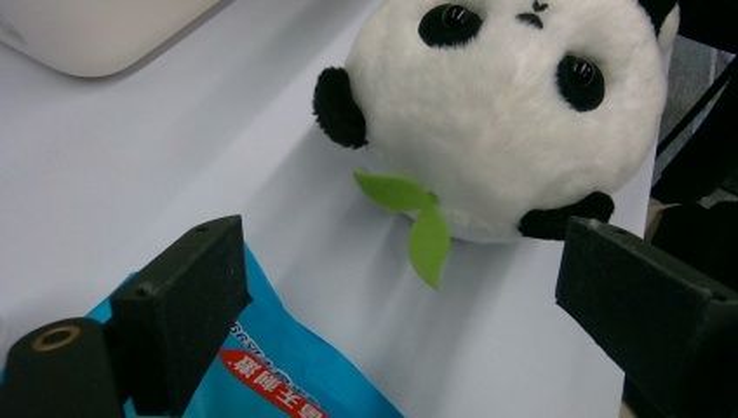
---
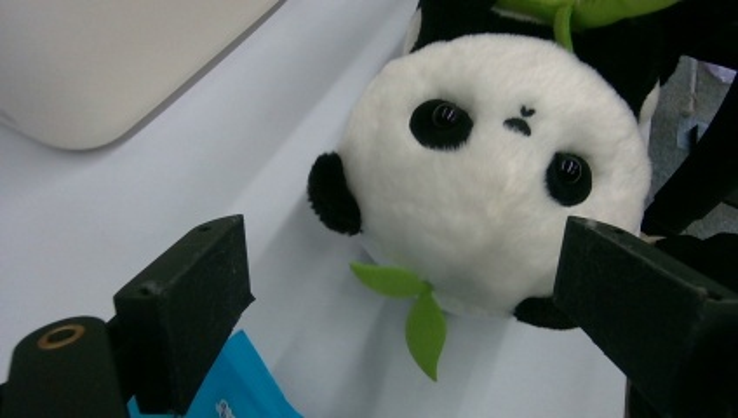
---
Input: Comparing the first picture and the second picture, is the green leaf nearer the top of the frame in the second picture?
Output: no
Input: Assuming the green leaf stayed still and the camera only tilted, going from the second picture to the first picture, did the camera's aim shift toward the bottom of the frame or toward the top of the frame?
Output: toward the bottom of the frame
